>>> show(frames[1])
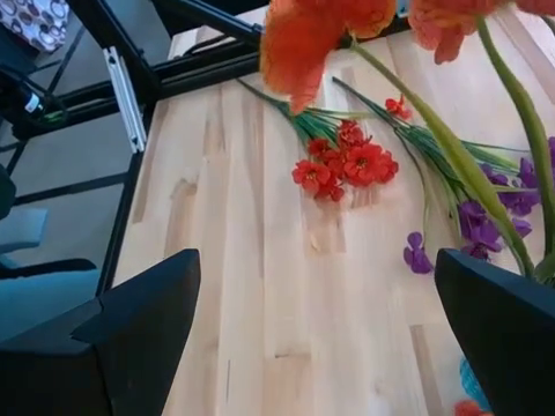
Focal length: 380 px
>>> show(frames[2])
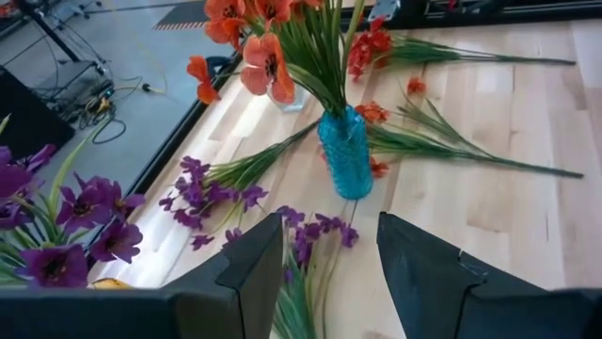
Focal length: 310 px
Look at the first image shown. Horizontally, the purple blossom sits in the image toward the right.
